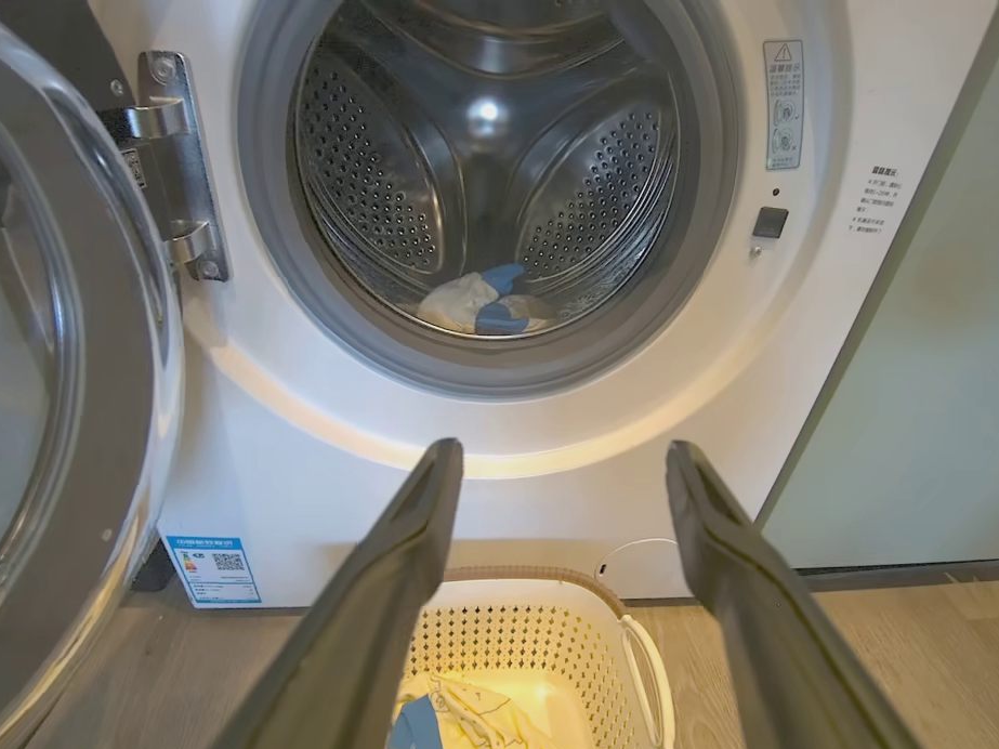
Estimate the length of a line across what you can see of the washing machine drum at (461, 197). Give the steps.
Physical size ≈ 28.0 cm
Edges: (292, 197), (698, 197)
Size in pixels = 698 − 292 = 406 px
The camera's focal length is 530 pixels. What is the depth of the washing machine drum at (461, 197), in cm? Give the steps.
Depth = focal length × physical size / size in pixels = 530 × 28.0 / 406 = 36.6 cm
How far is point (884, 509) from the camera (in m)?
0.58
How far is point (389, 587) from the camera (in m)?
0.08
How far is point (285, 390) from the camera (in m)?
0.41
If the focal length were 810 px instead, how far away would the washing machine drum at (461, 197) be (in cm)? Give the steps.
Depth = focal length × physical size / size in pixels = 810 × 28.0 / 406 = 55.9 cm
